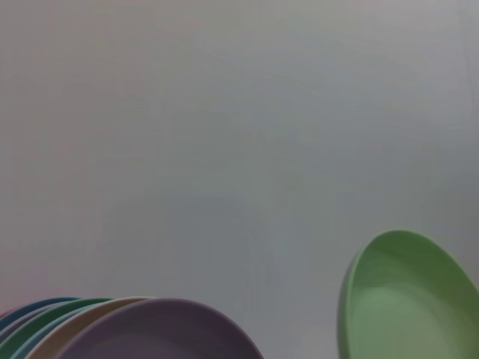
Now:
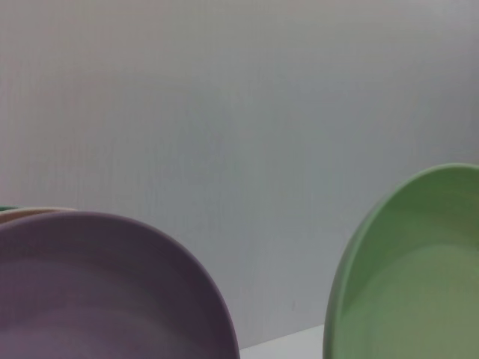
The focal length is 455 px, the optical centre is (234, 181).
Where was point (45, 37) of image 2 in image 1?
[126, 168]
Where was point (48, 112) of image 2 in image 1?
[125, 224]
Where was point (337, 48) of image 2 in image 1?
[354, 163]
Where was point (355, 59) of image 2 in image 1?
[370, 171]
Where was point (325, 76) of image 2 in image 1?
[346, 186]
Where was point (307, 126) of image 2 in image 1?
[333, 228]
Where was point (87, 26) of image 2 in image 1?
[156, 158]
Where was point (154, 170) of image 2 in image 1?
[205, 269]
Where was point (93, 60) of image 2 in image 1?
[160, 183]
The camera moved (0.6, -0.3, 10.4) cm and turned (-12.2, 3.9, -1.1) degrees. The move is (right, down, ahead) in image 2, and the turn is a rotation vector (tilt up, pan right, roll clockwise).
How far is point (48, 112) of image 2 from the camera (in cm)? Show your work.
Same point in image 1: (125, 224)
Lens distortion: small
Corrected for the turn = (125, 224) rotated by (12.2, -3.9, 1.1) degrees = (91, 124)
Disparity in x = 91 - 48 = 43 px
Pixels from centre = 91 - 234 = -143 px
Depth = (focal length * move right - pixels from centre * move ahead) / disparity = (455 * 0.6 - (-143) * 10.4) / 43 = (273 - (-1487.2)) / 43 = 1760.2 / 43 = 40.9 cm
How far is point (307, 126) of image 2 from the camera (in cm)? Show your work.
Same point in image 1: (333, 228)
Lens distortion: small
Corrected for the turn = (333, 228) rotated by (12.2, -3.9, 1.1) degrees = (301, 132)
Disparity in x = 301 - 307 = -6 px, too small to triangulate
Estimated depth ≈ 58.6 cm
